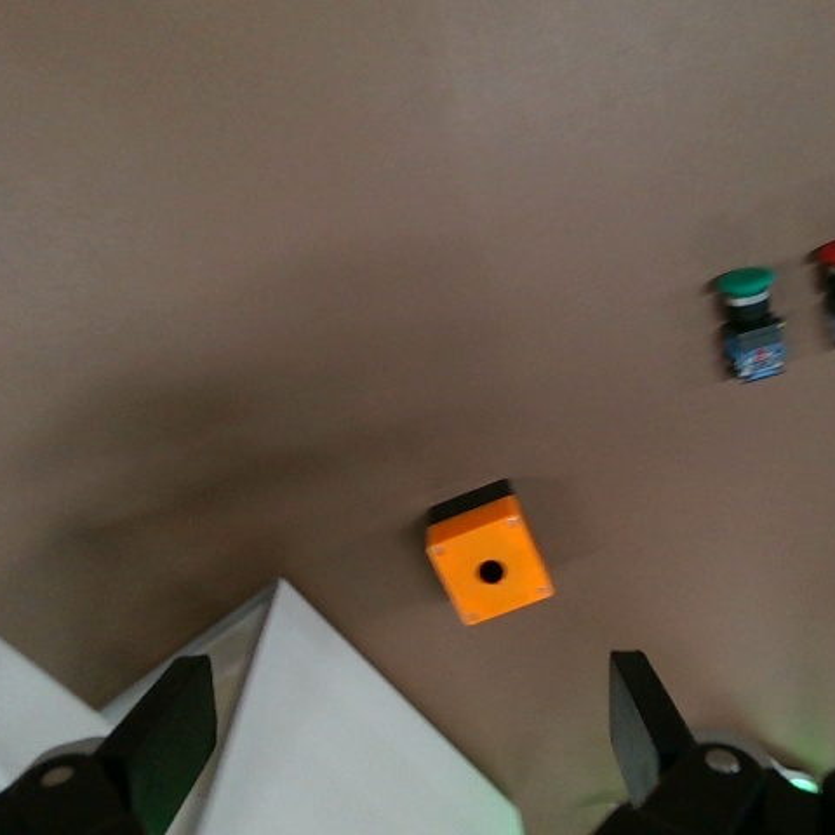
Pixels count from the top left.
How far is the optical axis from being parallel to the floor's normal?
roughly 20°
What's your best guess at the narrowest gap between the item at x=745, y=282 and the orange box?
roughly 21.0 cm
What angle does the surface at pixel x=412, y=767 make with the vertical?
roughly 4°
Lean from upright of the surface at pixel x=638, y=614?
roughly 90°
